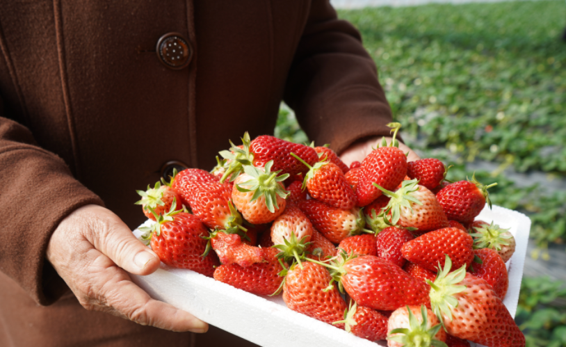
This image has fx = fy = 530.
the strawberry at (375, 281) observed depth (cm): 29.7
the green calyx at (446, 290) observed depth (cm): 29.1
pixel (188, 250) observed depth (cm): 32.4
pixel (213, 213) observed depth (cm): 33.3
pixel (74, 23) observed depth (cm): 36.3
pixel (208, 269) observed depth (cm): 33.7
